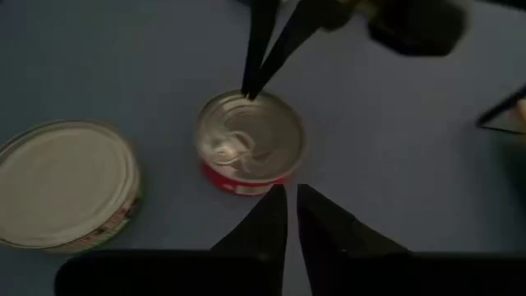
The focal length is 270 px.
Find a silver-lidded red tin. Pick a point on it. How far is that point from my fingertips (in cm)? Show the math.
Where the fingertips would meet: pixel (291, 194), depth ~ 10.9 cm
Silver-lidded red tin: pixel (251, 132), depth ~ 20.4 cm
Ahead = object depth - fingertip depth = 20.4 - 10.9 = 9.5 cm
Right of the fingertips ~ -2.2 cm
Down from the fingertips ~ -3.1 cm
Total distance = sqrt(ahead**2 + right**2 + down**2) = sqrt(9.5**2 + (-2.2)**2 + (-3.1)**2) = 10.2 cm
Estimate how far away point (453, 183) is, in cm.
25.4
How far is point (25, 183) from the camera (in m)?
0.157
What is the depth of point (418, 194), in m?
0.241
